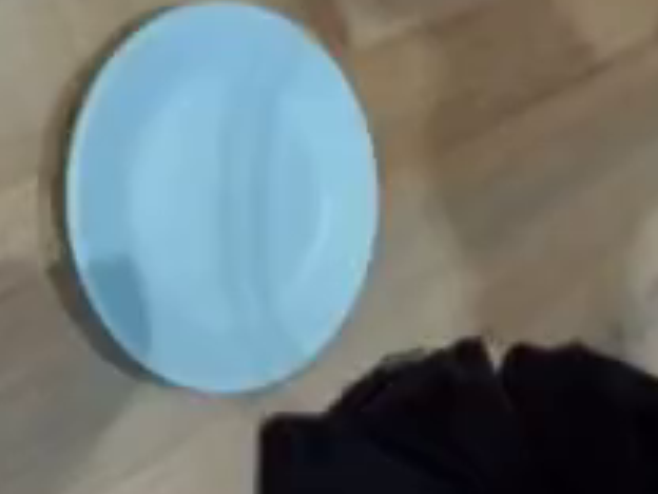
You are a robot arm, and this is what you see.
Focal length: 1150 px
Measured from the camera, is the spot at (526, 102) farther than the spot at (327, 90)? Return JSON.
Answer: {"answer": true}
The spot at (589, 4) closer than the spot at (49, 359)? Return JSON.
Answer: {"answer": false}
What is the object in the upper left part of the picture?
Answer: A light blue plate
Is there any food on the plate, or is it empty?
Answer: It's empty
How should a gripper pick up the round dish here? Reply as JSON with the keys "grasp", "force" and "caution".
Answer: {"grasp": "pinch the rim from one side", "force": "gentle but firm", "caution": "keep it level and avoid knocking it against the surface"}
